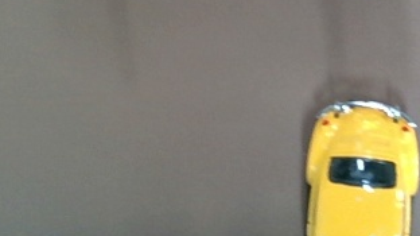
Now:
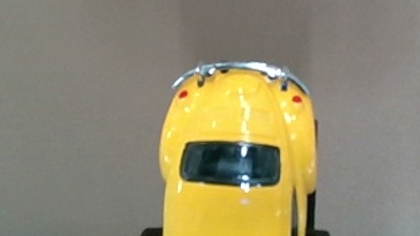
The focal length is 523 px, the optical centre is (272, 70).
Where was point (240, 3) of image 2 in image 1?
out of view
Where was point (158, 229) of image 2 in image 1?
on the gripper
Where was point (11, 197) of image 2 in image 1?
[95, 196]
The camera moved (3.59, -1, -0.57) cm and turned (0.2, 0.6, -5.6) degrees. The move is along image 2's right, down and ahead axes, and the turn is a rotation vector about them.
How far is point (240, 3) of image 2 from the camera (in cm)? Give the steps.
Match in image 1: out of view, so can't triangulate
Estimated depth ~ 22.7 cm
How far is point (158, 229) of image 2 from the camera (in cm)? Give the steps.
Match in image 1: it moves with the camera, so can't triangulate
Estimated depth ~ 15.6 cm
